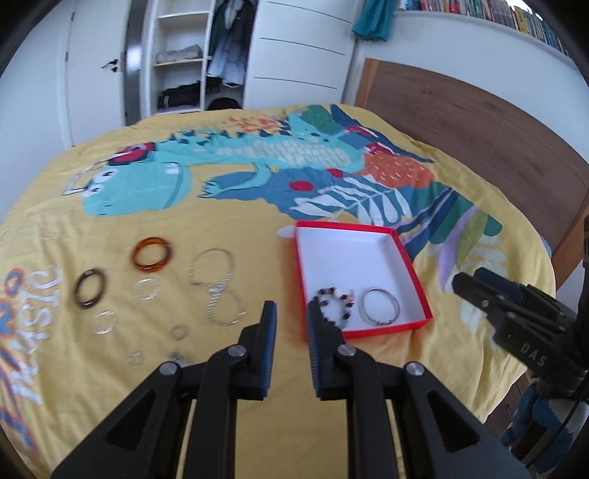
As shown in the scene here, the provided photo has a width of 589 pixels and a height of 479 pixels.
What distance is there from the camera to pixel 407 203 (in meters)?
0.56

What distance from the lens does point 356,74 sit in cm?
124.7

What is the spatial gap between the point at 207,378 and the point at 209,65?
1.68 m

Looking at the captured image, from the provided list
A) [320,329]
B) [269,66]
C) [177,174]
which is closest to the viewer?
[320,329]

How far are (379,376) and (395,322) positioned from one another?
30.4cm

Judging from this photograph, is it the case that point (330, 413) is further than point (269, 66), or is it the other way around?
point (269, 66)

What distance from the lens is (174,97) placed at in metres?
1.17

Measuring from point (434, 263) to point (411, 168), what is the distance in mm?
350

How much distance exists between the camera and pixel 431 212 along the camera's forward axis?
20.35 inches

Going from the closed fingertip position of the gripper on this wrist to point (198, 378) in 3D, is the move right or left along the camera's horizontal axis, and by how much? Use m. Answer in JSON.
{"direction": "left", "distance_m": 0.033}

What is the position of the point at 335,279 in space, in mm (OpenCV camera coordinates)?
(73, 51, 371)

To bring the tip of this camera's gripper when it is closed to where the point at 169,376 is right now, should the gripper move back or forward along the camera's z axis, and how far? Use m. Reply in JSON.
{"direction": "back", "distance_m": 0.070}

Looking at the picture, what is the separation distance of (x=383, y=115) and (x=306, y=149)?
0.78 m

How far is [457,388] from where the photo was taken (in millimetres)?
239

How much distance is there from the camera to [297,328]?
0.980 feet

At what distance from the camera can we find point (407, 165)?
61.8cm

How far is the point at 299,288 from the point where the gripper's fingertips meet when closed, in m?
0.20

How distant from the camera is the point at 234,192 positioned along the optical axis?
490mm

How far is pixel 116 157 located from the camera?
0.57m

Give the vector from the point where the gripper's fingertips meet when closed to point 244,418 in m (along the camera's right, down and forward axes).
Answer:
(-0.055, 0.161, 0.074)

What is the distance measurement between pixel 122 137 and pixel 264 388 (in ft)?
3.71

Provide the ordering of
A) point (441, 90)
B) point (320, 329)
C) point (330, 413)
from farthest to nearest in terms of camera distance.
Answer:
point (441, 90) → point (330, 413) → point (320, 329)

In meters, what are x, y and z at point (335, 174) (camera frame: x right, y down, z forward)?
(0.127, -0.214, 0.623)

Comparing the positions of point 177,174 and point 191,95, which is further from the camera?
point 191,95

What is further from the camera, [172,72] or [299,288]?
[172,72]

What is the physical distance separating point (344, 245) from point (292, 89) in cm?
141.8

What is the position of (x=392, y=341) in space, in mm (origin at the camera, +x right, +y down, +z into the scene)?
(153, 141, 299)
